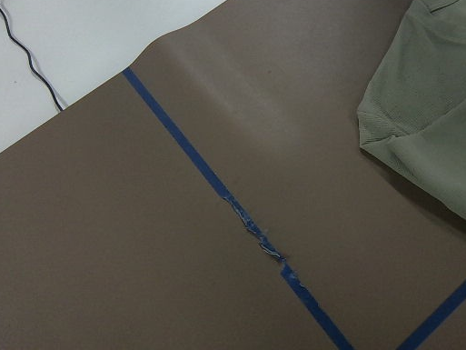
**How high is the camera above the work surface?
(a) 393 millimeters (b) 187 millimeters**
(a)

